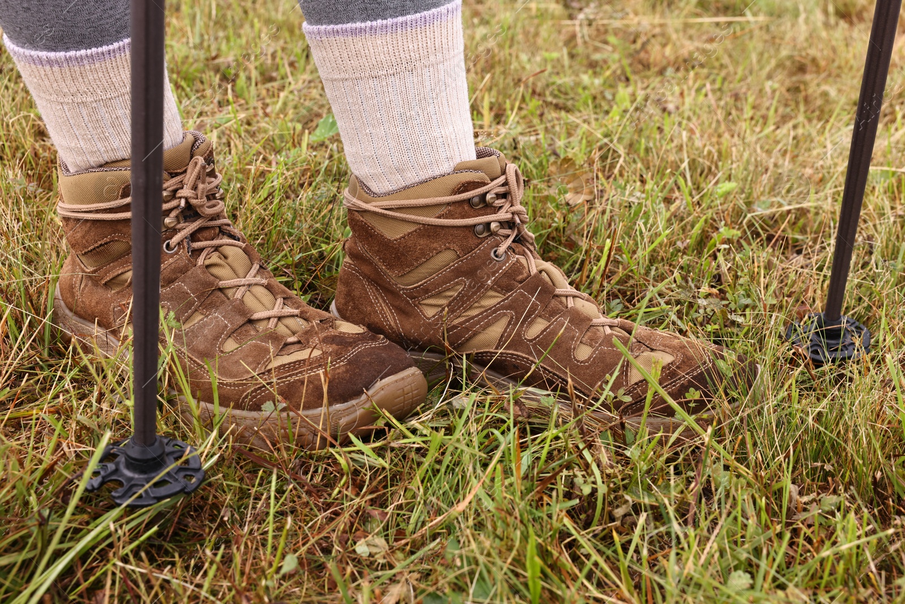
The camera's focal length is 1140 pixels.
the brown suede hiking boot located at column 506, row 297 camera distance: 0.716 meters
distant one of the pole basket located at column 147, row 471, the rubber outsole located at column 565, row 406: the rubber outsole
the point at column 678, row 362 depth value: 0.704 meters
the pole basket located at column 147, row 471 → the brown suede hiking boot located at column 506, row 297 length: 0.246 meters
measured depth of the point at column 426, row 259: 0.707 meters
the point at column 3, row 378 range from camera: 0.694 meters
